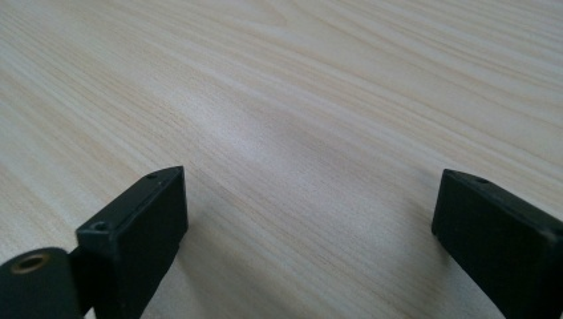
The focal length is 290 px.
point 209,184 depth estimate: 11.0 centimeters
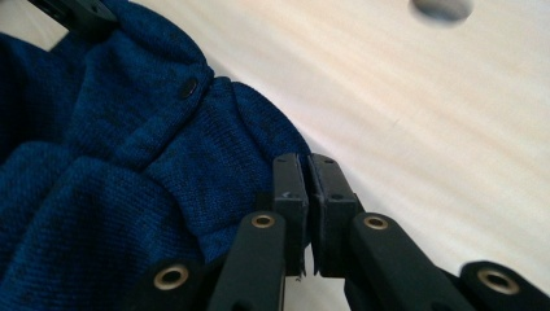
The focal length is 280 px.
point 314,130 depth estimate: 18.8 centimeters
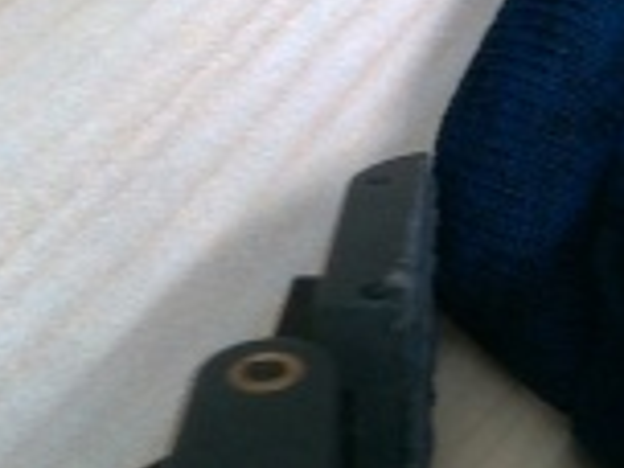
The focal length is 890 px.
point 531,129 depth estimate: 9.4 centimeters
